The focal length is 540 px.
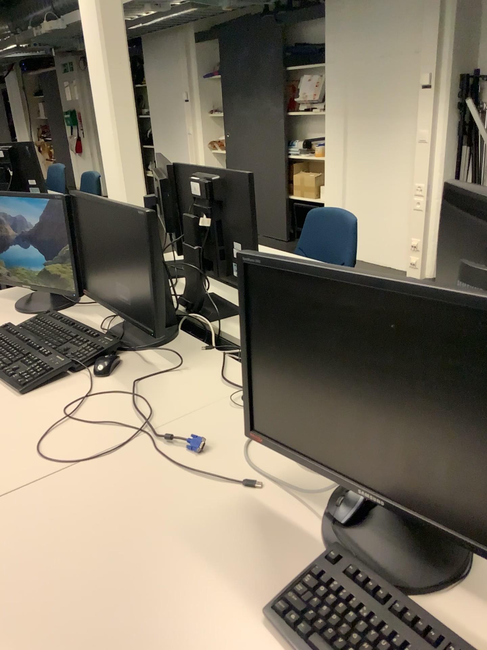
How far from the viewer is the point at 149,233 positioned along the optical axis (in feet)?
4.82

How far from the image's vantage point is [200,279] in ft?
7.09

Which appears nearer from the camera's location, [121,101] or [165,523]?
[165,523]

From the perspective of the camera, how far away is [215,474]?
111cm

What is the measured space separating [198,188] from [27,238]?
0.68m

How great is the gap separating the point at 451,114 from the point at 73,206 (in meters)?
3.18

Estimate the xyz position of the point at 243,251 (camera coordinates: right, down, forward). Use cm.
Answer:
(0, -11, 90)

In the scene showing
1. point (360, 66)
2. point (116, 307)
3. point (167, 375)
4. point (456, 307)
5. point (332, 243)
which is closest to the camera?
point (456, 307)

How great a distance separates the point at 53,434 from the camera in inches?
50.2

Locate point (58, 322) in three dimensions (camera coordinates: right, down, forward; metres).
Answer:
(-0.63, 0.02, 1.85)

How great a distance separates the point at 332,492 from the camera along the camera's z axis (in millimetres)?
1013

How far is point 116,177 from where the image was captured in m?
3.40

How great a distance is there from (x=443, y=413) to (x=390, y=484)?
0.53 feet

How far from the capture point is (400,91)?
4.09m

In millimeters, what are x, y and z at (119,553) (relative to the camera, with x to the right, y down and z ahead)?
(-212, 405, 925)

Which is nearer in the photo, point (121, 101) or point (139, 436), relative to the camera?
point (139, 436)

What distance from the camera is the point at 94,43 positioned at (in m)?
3.38

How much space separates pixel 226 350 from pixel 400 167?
3193mm

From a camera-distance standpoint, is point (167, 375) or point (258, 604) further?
point (167, 375)

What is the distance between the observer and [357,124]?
4.53 meters

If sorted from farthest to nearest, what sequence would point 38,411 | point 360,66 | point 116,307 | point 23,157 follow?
point 360,66 → point 23,157 → point 116,307 → point 38,411

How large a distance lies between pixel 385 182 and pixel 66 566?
4140 mm

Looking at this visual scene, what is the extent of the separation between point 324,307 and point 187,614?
506 mm
